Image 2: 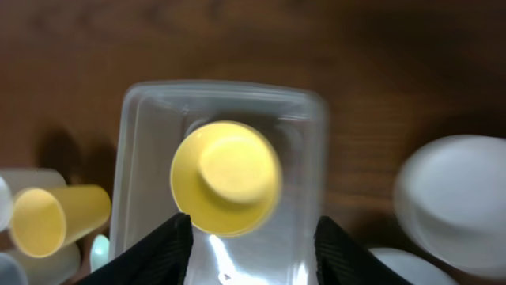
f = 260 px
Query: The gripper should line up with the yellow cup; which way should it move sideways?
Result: Left
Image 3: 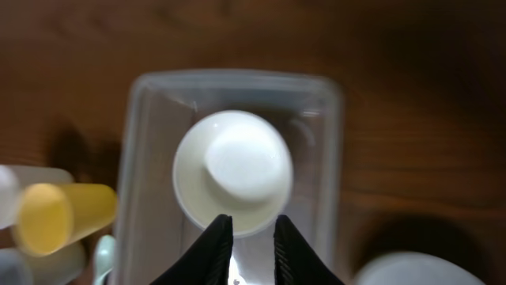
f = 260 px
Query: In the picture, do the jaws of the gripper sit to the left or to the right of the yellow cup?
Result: Right
